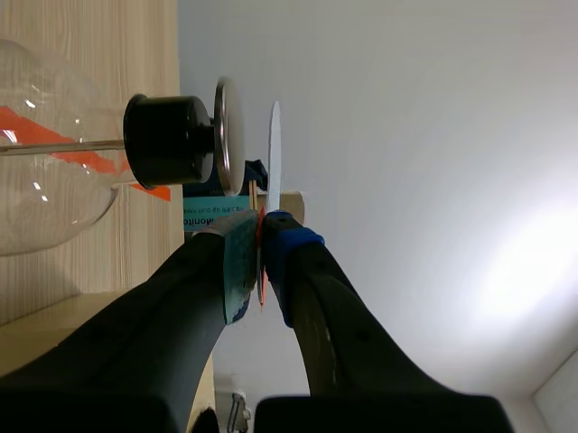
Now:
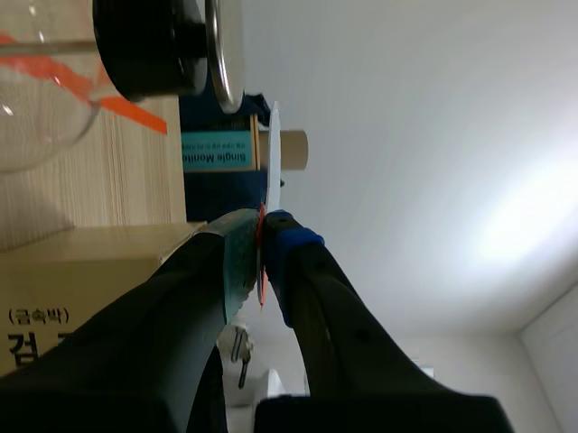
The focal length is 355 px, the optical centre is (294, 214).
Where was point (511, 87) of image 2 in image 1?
[494, 149]
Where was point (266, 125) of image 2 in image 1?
[265, 189]
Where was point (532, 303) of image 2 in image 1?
[541, 363]
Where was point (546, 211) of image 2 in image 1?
[543, 266]
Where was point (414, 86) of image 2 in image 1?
[403, 150]
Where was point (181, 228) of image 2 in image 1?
hidden
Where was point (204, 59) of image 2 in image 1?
[211, 154]
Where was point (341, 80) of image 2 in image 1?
[334, 146]
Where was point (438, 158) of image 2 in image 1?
[431, 216]
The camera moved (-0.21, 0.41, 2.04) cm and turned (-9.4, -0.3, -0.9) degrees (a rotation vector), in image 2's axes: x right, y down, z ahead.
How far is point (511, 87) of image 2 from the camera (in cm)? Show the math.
In image 1: (494, 149)
Lens distortion: small
Without the rotation = (494, 149) rotated by (9.4, 0.3, 0.9) degrees = (507, 89)
Parallax in x = 507 − 511 = -4 px, too small to triangulate
Estimated depth ≈ 101.3 cm
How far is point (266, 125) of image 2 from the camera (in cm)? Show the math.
In image 1: (265, 189)
Lens distortion: small
Without the rotation = (265, 189) rotated by (9.4, 0.3, 0.9) degrees = (267, 129)
Parallax in y = 129 − 125 = 4 px, too small to triangulate
Estimated depth ≈ 70.3 cm
